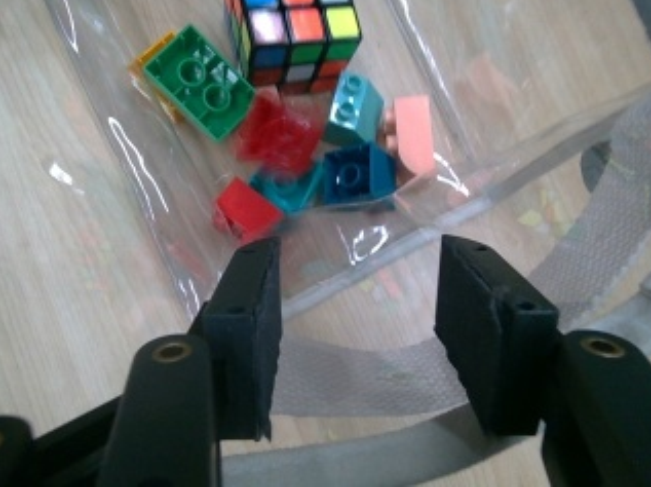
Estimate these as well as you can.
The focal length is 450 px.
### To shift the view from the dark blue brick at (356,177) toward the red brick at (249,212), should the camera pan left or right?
Left.

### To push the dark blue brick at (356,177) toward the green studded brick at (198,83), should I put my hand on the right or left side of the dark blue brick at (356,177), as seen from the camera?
Right.

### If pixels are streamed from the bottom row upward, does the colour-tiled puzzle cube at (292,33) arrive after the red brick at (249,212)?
Yes.

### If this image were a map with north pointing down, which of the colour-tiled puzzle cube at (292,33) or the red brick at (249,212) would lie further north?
The red brick.

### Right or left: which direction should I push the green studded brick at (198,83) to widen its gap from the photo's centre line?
Left.

